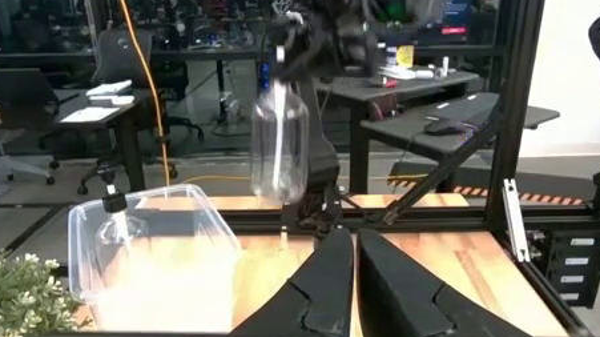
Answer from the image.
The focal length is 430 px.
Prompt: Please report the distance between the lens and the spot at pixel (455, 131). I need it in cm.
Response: 119.9

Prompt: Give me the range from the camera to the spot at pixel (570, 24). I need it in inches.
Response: 125.7

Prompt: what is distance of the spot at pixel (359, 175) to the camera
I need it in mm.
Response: 1392

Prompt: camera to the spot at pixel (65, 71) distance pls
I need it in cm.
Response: 346.5

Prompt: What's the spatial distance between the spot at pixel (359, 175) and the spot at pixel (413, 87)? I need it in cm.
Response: 36.6

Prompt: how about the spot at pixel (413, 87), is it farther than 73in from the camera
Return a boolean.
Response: false

